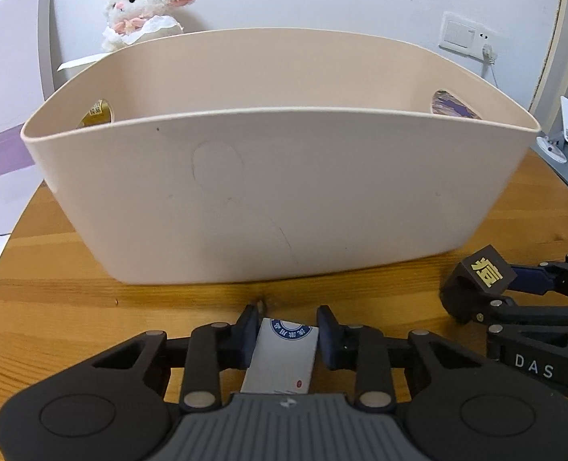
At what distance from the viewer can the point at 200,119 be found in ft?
0.300

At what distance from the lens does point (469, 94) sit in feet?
0.646

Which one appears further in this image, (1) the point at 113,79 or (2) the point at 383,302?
(1) the point at 113,79

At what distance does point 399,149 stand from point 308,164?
0.037 metres

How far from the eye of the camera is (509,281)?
149 millimetres

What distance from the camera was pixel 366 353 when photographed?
8.2 cm

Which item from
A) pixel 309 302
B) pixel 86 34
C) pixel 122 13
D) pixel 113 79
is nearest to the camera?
pixel 309 302

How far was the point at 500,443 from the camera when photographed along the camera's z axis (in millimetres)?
35

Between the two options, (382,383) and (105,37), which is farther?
(105,37)

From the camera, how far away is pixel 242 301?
7.10 inches

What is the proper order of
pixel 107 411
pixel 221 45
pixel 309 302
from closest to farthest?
pixel 107 411
pixel 309 302
pixel 221 45

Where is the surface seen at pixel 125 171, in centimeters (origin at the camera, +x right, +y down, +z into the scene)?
(-6.1, -2.3, 10.4)

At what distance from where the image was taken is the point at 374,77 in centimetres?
28.0

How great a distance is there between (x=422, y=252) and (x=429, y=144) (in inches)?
3.74

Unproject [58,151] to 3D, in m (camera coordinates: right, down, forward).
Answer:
(-0.089, -0.032, 0.091)

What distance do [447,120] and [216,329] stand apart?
119 millimetres

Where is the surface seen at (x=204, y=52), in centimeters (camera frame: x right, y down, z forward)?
(-7.5, -16.7, 24.0)

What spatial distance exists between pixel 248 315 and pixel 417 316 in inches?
4.51

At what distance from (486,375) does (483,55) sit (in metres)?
0.774

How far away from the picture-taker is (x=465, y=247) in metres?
0.217

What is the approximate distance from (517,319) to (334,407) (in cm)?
11.1

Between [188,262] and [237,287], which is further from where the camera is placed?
[237,287]

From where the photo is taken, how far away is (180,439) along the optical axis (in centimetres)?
4.5
